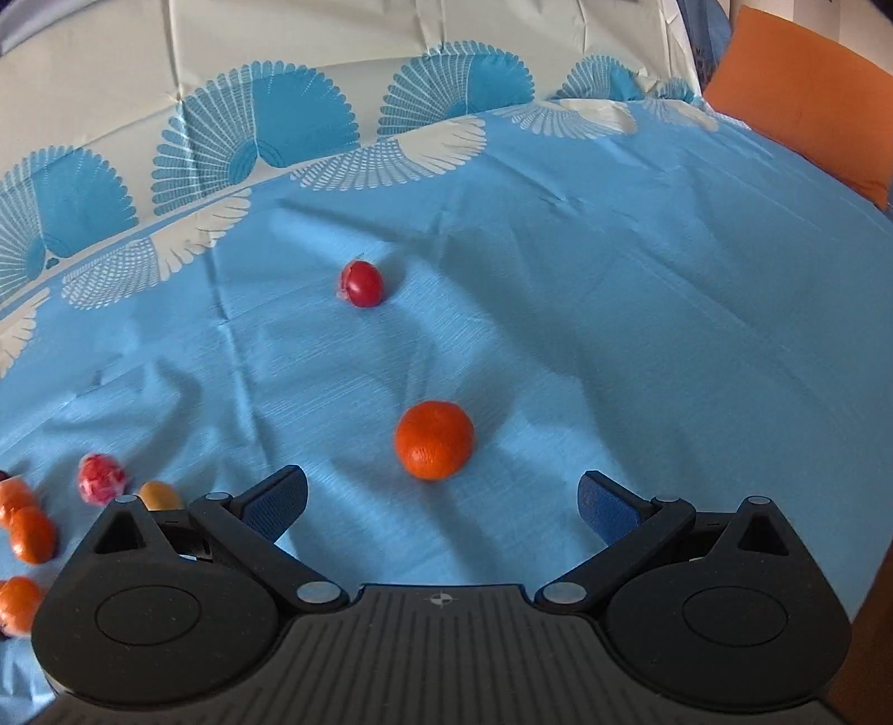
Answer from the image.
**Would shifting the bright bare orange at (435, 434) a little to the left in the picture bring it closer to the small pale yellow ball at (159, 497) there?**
yes

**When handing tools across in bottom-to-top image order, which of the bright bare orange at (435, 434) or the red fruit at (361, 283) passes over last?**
the red fruit

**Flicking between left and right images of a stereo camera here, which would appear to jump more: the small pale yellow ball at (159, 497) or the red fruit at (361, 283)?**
the small pale yellow ball

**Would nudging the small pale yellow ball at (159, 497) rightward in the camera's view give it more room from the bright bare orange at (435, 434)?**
no

